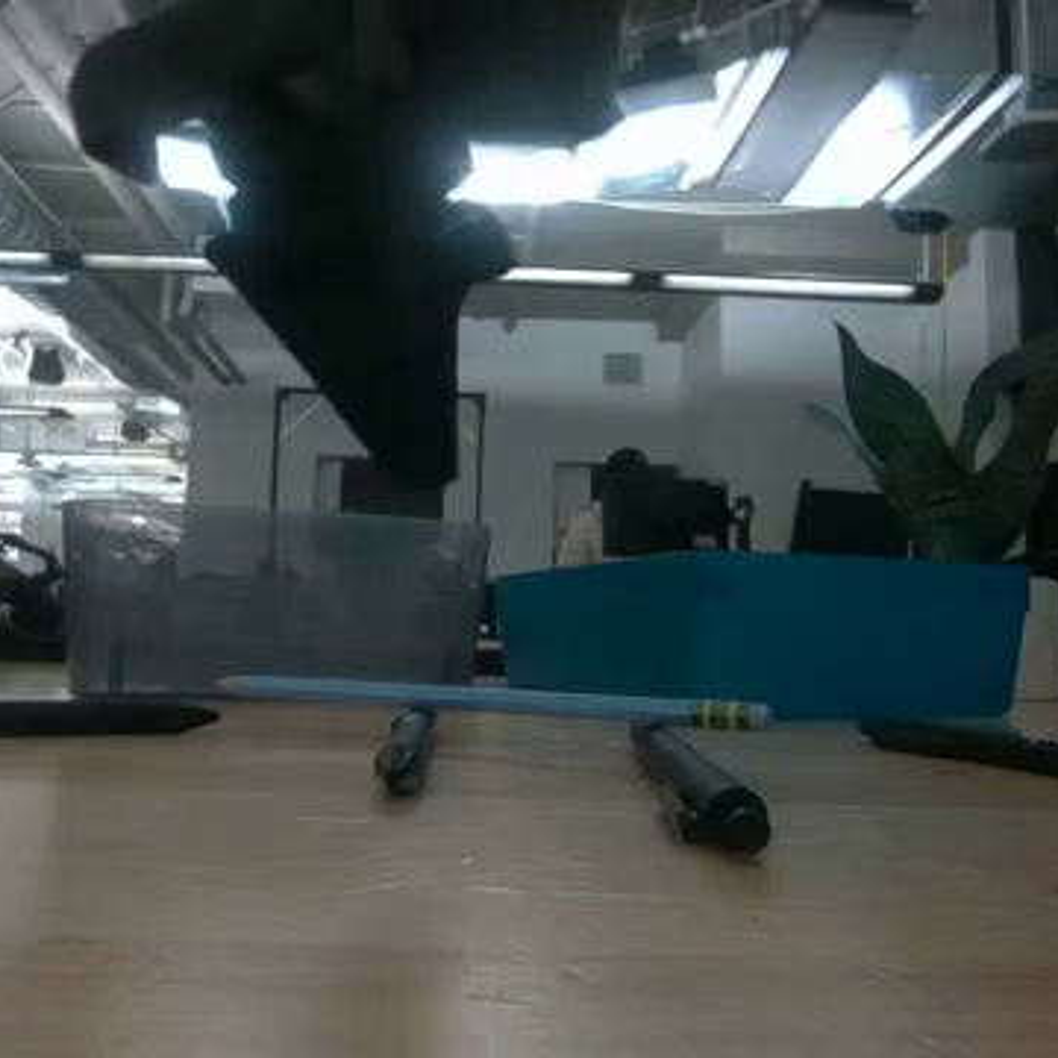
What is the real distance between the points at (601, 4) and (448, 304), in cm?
8.9
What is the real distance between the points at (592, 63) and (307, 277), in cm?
9.0
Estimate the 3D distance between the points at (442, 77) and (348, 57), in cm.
7.5
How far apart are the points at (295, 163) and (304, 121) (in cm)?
1.1
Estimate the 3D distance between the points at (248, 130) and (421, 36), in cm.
6.0
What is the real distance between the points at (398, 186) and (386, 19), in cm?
5.0
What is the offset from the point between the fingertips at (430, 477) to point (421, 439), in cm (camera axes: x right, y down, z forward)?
-0.2, -0.9, -1.6
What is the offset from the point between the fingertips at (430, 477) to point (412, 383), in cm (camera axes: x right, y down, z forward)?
-0.4, -2.4, -2.0
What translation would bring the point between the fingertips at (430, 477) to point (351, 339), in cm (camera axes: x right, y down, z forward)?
-2.0, -3.5, -1.9
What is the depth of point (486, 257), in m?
0.298
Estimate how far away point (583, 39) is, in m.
0.238
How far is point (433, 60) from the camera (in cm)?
24.6
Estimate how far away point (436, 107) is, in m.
0.284
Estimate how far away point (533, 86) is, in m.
0.255
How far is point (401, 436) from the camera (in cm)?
25.5
